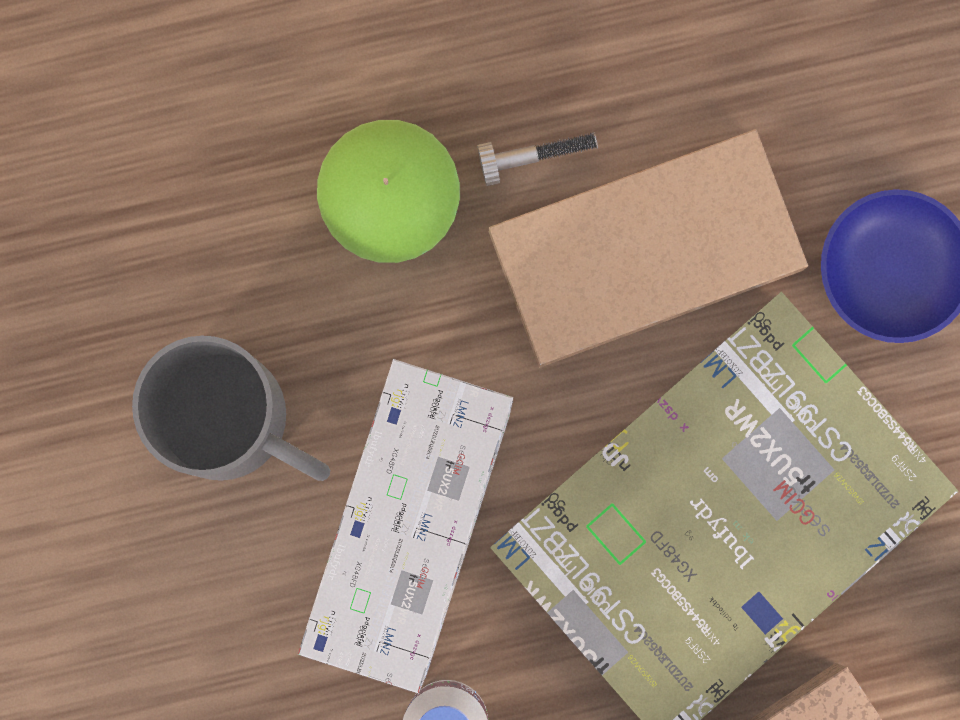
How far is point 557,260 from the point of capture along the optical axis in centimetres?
152.2

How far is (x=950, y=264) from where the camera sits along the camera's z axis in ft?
5.05

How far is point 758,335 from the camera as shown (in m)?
1.52

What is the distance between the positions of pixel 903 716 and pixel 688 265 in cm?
28.0

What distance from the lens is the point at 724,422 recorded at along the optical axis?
59.75 inches

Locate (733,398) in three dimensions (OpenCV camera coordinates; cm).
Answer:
(14.1, 2.1, 151.9)

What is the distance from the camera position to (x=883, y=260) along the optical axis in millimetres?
1546

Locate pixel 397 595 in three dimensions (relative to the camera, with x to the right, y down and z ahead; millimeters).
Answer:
(-40, 115, 1339)

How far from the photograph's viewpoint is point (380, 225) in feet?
4.87

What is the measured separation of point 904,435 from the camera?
151.7 cm

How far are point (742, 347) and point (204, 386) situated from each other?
0.992 ft

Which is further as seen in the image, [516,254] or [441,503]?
[516,254]

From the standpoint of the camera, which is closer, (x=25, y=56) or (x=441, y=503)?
(x=441, y=503)

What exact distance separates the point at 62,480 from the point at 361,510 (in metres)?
0.27

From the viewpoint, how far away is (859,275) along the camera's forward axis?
1545 millimetres

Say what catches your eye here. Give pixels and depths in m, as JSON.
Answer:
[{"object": "bolt", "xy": [528, 155], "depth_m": 1.537}, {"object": "box", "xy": [647, 248], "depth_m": 1.523}]

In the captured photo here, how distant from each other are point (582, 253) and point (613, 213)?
0.093ft

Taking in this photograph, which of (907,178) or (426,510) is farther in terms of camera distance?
(907,178)
